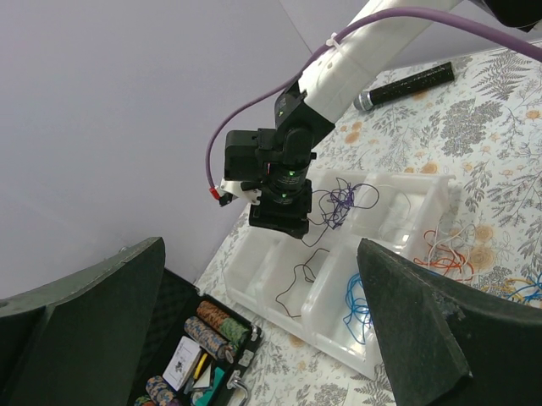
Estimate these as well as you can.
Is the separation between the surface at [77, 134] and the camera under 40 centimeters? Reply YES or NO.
NO
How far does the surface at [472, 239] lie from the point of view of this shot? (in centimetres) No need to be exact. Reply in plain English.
The camera is 52 centimeters from the surface at [472, 239].
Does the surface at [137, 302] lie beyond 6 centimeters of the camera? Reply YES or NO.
YES
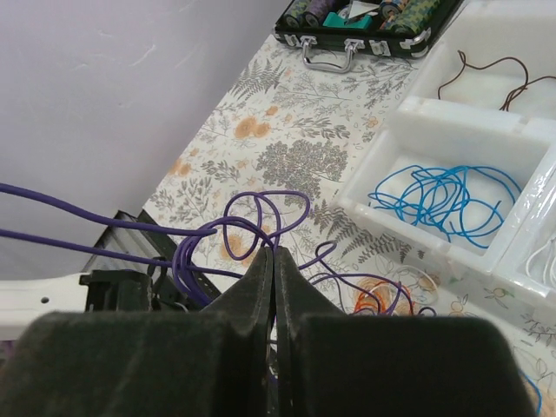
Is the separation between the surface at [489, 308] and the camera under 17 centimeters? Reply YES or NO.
NO
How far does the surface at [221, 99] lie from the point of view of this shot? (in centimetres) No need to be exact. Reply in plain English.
The camera is 73 centimeters from the surface at [221, 99].
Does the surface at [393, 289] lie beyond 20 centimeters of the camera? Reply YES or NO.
YES
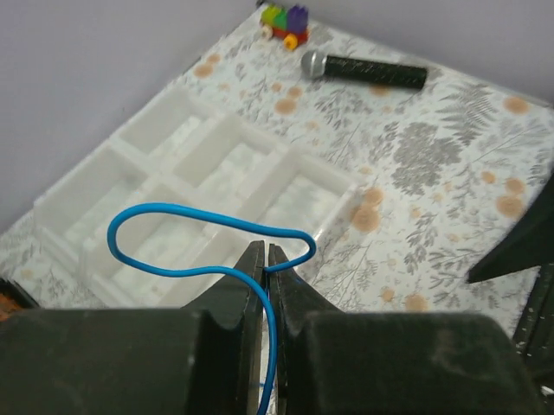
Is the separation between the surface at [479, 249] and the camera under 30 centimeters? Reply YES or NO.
NO
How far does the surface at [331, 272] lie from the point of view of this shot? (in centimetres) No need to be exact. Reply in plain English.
The camera is 48 centimeters from the surface at [331, 272].
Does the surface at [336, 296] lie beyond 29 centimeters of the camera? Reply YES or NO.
YES
